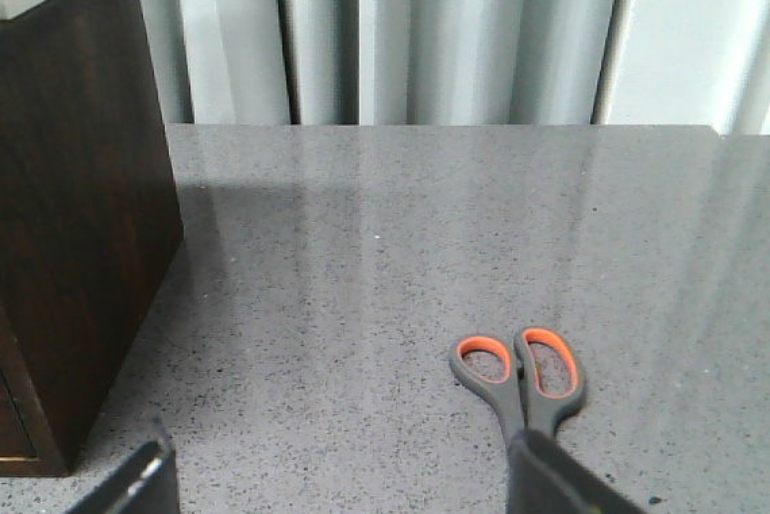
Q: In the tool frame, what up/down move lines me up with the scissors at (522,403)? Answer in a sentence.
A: The up/down move of the end effector in its own frame that lines it up with the scissors at (522,403) is 11.5 cm down.
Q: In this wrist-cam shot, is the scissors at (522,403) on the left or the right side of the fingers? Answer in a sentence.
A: In this image, the scissors at (522,403) sits on the gripper's right.
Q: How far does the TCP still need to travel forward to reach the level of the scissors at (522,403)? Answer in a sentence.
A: To be level with the scissors at (522,403), the gripper must still advance 23.1 cm.
